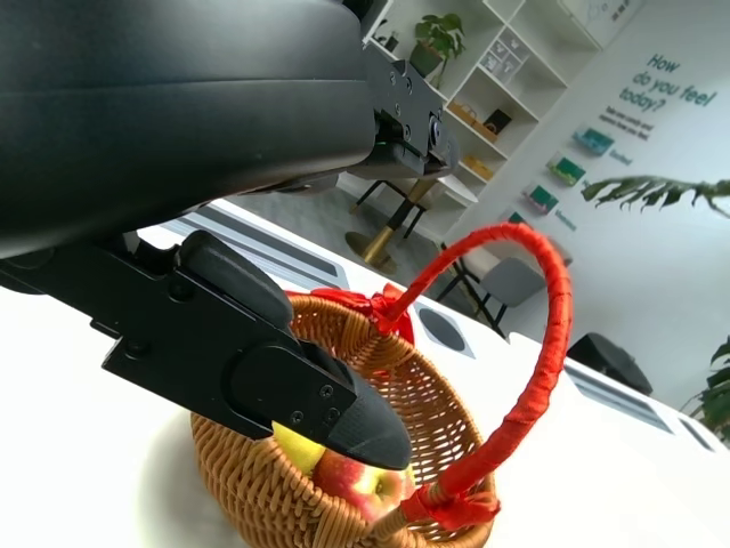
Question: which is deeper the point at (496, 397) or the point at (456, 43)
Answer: point at (456, 43)

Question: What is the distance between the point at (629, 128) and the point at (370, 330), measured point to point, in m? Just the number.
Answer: 3.32

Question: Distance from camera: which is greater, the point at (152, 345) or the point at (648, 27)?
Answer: point at (648, 27)

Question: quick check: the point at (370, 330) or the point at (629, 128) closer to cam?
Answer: point at (370, 330)

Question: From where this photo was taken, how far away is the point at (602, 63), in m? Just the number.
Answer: 3.33

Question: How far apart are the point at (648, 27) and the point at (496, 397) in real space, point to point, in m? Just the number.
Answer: 3.62

